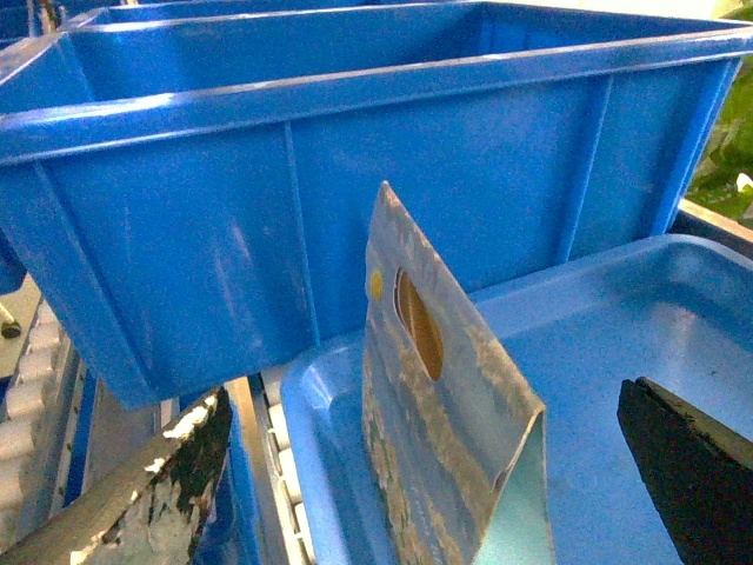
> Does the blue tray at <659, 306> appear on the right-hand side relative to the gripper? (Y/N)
Y.
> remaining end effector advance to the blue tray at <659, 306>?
Roughly 8.8 in ahead of the tips.
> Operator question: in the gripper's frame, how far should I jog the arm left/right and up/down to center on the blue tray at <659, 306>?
Move the gripper 7.7 in to the right and 4.7 in down.
